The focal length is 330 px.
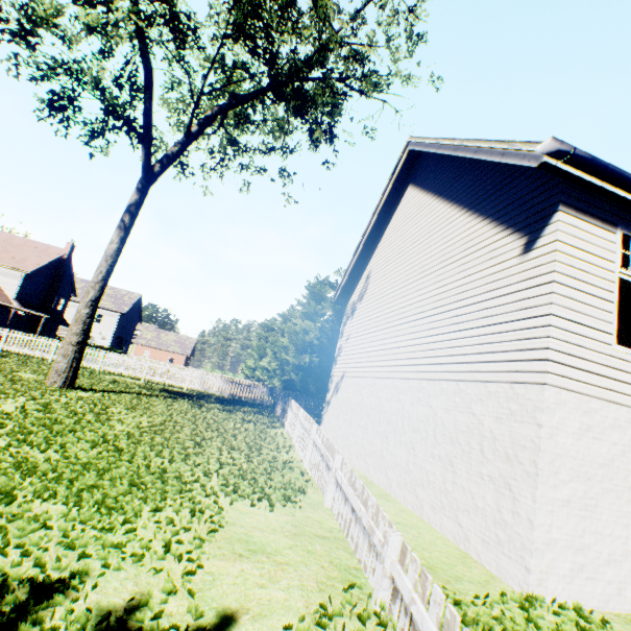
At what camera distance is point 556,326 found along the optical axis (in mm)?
4711

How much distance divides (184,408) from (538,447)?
1242cm

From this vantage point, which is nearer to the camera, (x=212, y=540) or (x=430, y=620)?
(x=430, y=620)

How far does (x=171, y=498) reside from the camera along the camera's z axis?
4.56m

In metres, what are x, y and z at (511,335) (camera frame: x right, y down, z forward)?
(3.15, 0.32, 5.30)

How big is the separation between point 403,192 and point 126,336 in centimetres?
5841

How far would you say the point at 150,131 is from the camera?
13216mm

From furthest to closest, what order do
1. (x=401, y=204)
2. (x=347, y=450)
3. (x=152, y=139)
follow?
(x=152, y=139), (x=401, y=204), (x=347, y=450)

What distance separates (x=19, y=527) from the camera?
3.32m

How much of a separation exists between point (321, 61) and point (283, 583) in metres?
17.5

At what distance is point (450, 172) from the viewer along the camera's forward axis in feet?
29.0

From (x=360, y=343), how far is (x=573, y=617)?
8.61 meters

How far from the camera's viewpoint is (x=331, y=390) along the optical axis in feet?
44.7

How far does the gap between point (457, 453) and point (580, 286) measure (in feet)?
10.8

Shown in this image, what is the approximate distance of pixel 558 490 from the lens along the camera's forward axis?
14.0 ft

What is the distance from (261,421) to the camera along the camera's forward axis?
14.4m

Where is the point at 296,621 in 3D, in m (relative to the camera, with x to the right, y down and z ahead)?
(-0.15, 2.43, 2.61)

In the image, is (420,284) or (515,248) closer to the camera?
(515,248)

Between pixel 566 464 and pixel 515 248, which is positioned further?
pixel 515 248

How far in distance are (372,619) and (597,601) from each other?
3446 mm

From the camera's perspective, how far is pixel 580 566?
13.7 feet

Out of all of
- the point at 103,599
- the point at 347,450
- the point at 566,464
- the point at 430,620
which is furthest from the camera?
the point at 347,450

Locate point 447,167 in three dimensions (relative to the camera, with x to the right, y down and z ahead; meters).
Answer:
(3.58, -3.98, 9.02)
